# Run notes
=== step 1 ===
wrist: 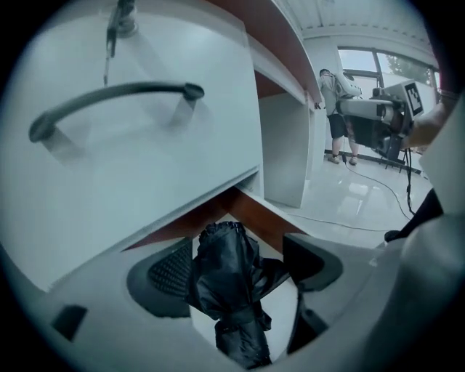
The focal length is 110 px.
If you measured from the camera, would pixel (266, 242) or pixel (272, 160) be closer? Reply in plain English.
Pixel (266, 242) is closer.

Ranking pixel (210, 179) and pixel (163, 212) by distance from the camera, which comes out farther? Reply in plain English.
Pixel (210, 179), I'd say.

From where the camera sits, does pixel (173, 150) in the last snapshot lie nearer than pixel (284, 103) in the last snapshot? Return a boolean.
true

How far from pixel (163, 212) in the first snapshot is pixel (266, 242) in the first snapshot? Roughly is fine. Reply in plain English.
It comes to 230 millimeters.

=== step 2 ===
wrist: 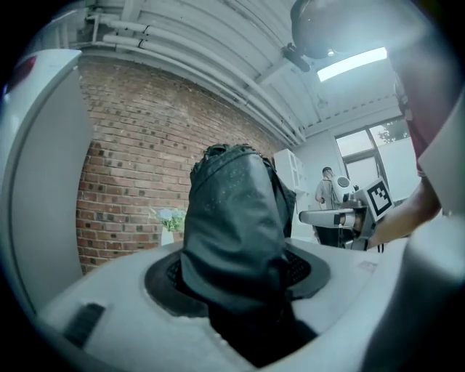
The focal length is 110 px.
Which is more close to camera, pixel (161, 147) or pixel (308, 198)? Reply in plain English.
Closer: pixel (161, 147)

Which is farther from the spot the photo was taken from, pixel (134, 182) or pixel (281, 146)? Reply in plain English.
Pixel (281, 146) is more distant.

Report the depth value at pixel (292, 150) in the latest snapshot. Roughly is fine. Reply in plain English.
Close to 2572 millimeters.

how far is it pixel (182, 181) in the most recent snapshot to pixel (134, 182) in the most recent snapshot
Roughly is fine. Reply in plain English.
Just about 347 millimeters.

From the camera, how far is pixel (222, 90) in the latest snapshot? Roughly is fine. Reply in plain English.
Close to 1271 millimeters.

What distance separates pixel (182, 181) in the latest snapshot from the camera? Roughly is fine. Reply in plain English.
It's 811 millimeters away.

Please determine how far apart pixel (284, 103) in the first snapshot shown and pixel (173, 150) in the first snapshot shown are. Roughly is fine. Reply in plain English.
Somewhere around 668 millimeters.

